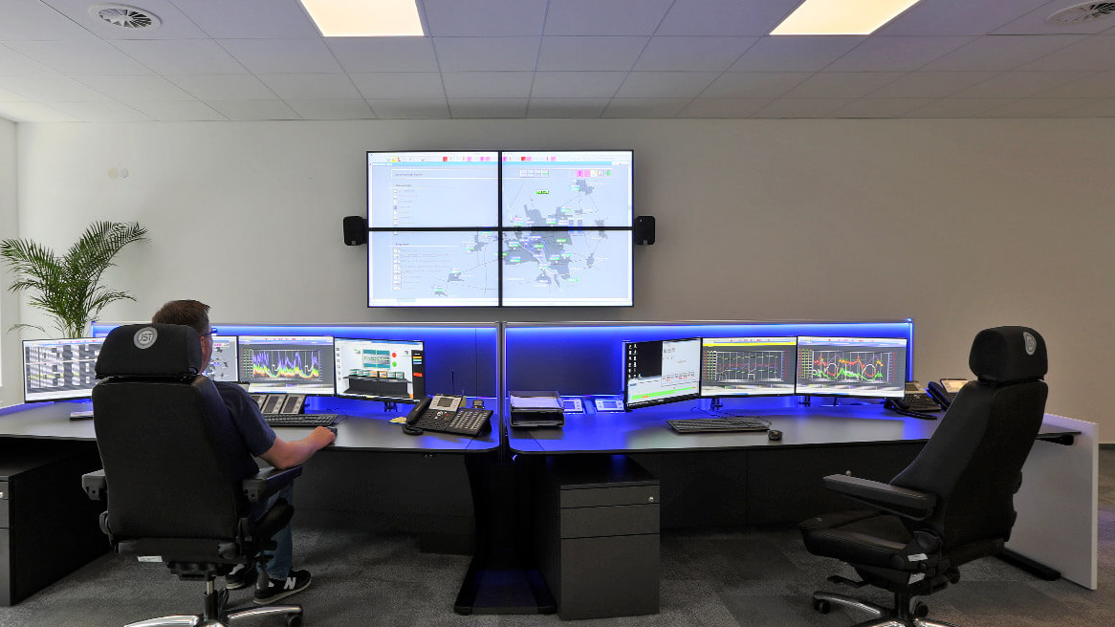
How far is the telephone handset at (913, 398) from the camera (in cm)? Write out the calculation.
Edges: (885, 399), (936, 417)
Actual size across the view ≈ 25.5 cm
Apparent size = √((936 - 885)² + (417 - 399)²) = 54 px
Focal length ≈ 740 px
Depth = focal length · actual size / apparent size = 740 · 25.5 / 54 = 349.4 cm
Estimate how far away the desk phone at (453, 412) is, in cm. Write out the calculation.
Edges: (408, 413), (491, 416)
Actual size across the view ≈ 34.2 cm
Apparent size = √((491 - 408)² + (416 - 413)²) = 83 px
Depth = focal length · actual size / apparent size = 740 · 34.2 / 83 = 304.9 cm
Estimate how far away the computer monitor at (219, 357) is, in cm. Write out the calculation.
Edges: (220, 335), (220, 380)
Actual size across the view ≈ 22.0 cm
Apparent size = 380 - 335 = 45 px
Depth = focal length · actual size / apparent size = 740 · 22.0 / 45 = 361.8 cm
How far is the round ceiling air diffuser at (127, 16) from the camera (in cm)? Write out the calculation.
Edges: (93, 10), (160, 20)
Actual size across the view ≈ 30.1 cm
Apparent size = √((160 - 93)² + (20 - 10)²) = 68 px
Depth = focal length · actual size / apparent size = 740 · 30.1 / 68 = 327.6 cm
